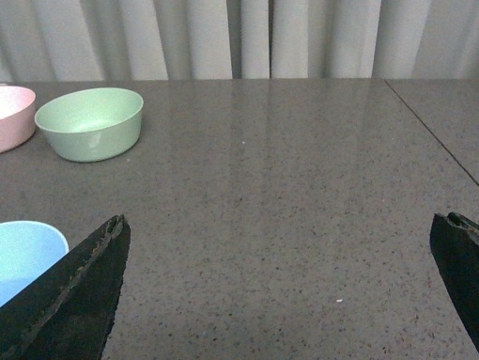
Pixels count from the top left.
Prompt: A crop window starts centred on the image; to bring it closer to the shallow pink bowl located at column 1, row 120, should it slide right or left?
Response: left

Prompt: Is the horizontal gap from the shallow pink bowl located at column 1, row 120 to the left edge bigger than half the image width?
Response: no

